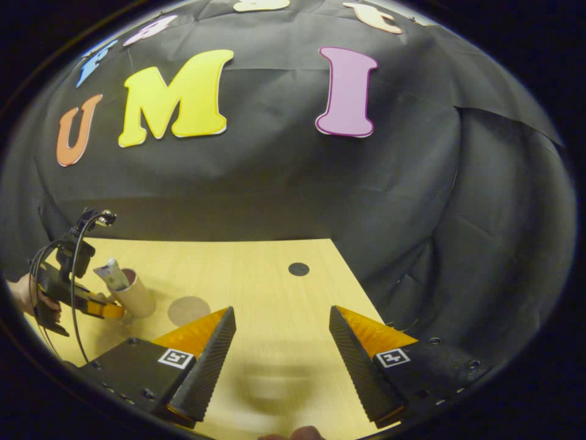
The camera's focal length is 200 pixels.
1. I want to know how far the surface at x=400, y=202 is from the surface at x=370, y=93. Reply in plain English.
They're about 0.392 m apart.
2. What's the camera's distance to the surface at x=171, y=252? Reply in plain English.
Somewhere near 0.481 m.
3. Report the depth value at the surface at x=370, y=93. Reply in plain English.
I'd say 0.388 m.
